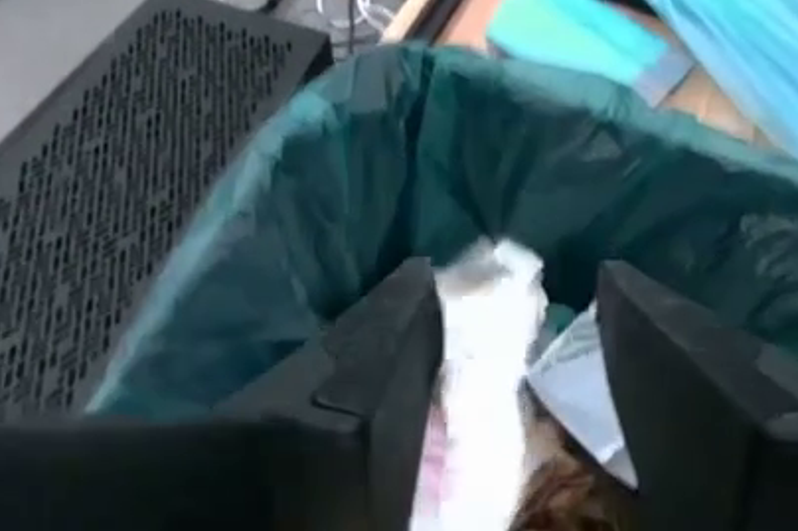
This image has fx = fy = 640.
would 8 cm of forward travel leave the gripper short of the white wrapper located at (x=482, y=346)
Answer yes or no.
yes
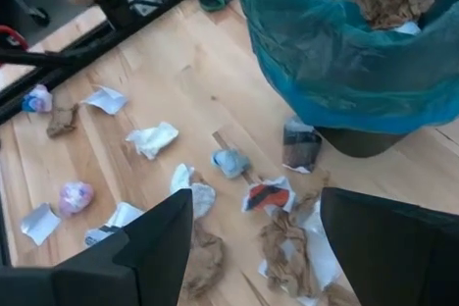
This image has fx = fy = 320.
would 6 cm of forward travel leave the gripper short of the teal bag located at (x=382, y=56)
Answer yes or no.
yes
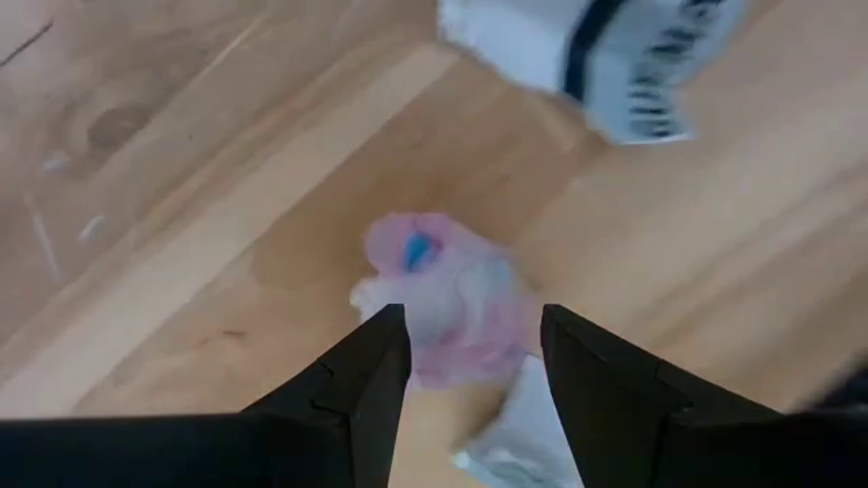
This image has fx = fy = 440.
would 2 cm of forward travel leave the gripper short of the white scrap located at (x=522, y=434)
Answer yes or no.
yes
